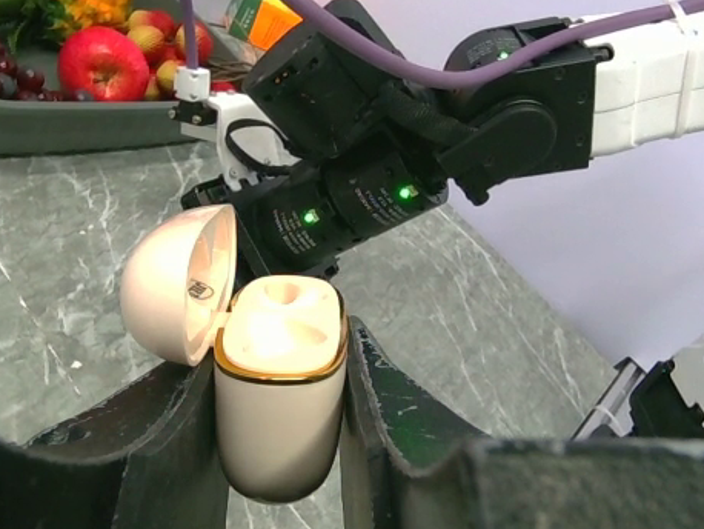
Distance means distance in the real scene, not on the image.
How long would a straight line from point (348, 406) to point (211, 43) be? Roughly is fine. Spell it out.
twenty-three inches
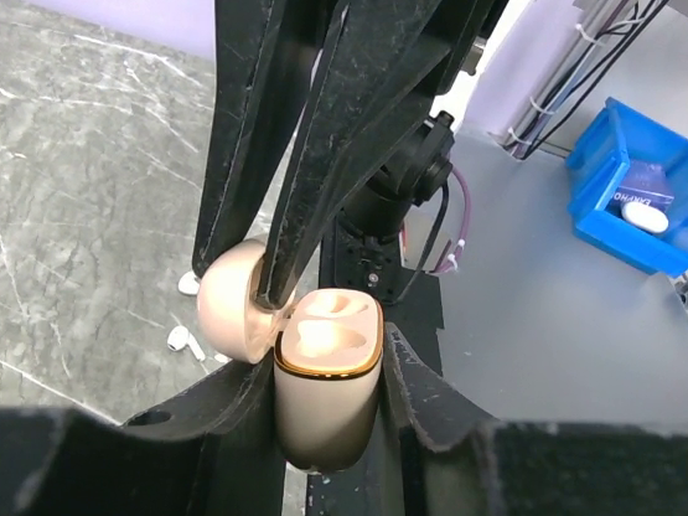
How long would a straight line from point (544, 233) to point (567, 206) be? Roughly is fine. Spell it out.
four inches
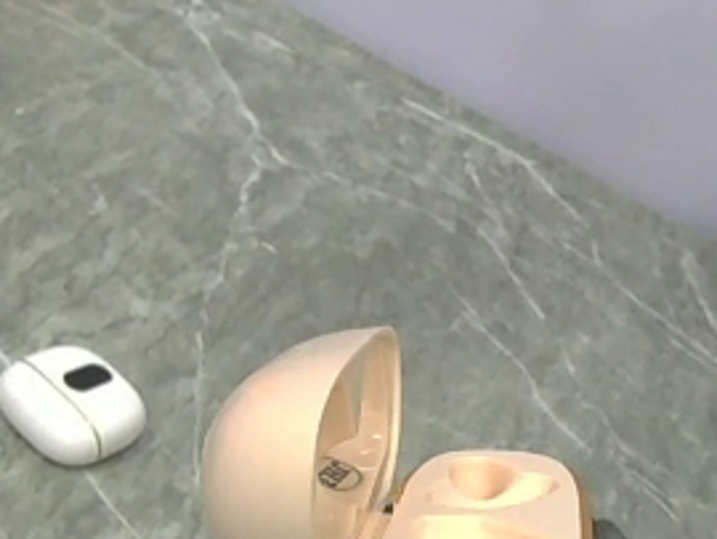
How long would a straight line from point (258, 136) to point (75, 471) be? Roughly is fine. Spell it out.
eleven inches
